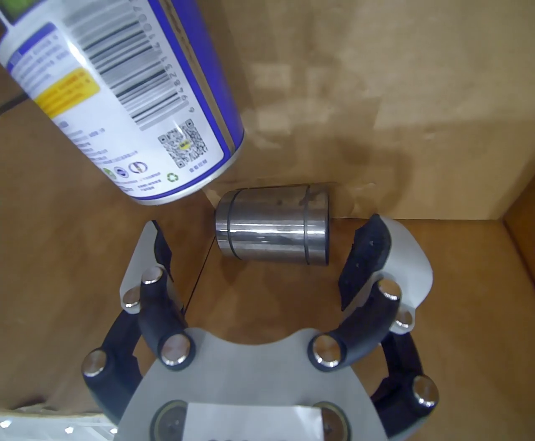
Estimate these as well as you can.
Query: Give me the longest visible dimension of the shiny metal cylinder at column 271, row 234.
a) 3.9 cm b) 7.5 cm
Result: b
